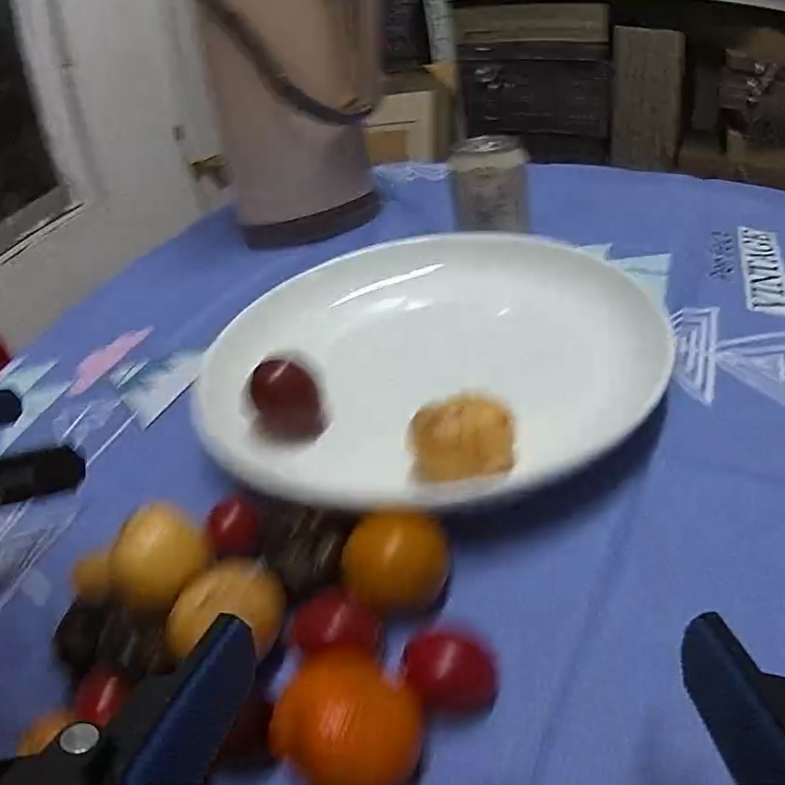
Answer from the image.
(1) Starting at the tall beige thermos in the picture, which horizontal direction leads away from the tan round fruit @ [462, 435], right or left?
Solution: left
(2) From the camera's view, would pushing the tall beige thermos on its right side make it slide toward the tan round fruit @ [462, 435]?
Solution: no
(3) Does the tan round fruit @ [462, 435] miss out on being the less distant of it and the tall beige thermos from the lens?
Solution: no
(4) Which half of the frame is the worse place to drop a tool that must not touch the part of the white plate @ [550, 303], left or right?
Solution: right
